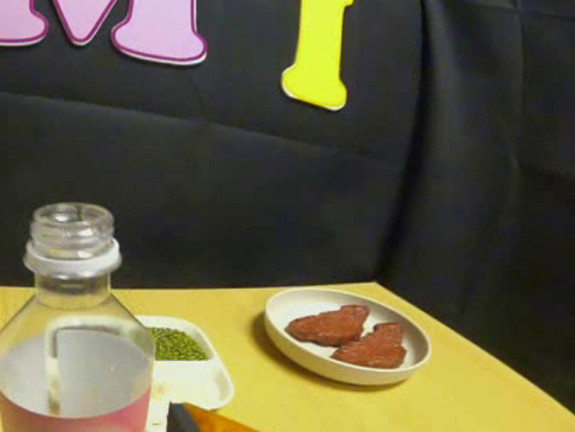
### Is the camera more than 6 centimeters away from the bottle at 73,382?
Yes

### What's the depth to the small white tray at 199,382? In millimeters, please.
It's about 338 millimeters away.

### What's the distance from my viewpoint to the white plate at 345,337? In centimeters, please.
I'd estimate 48.5 centimeters.

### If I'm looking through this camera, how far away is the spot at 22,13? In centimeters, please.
Roughly 44.2 centimeters from the viewpoint.

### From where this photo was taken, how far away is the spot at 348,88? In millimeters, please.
The depth is 843 millimeters.

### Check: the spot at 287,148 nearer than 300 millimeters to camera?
No

